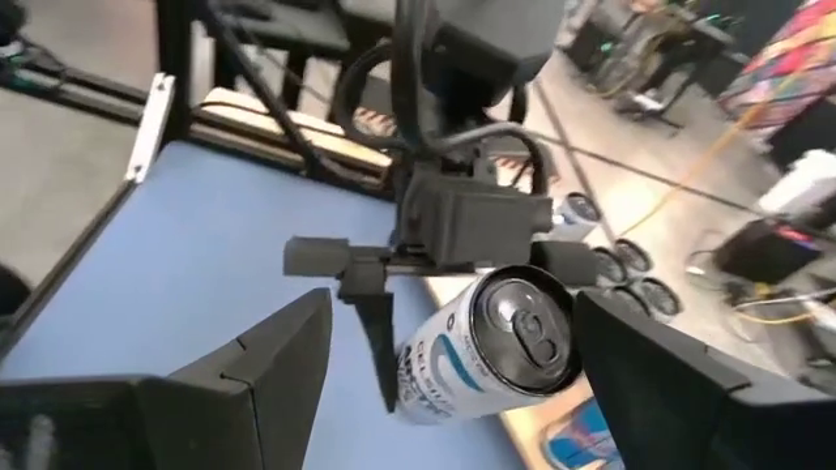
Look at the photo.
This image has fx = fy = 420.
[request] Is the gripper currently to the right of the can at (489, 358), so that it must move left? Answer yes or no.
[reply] no
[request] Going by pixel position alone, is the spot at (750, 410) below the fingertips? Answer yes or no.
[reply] Yes.
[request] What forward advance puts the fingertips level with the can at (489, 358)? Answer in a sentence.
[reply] Looking down the gripper's axis, the fingertips are behind the can at (489, 358) by 0.037 m.
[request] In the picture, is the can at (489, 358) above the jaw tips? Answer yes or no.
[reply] No.
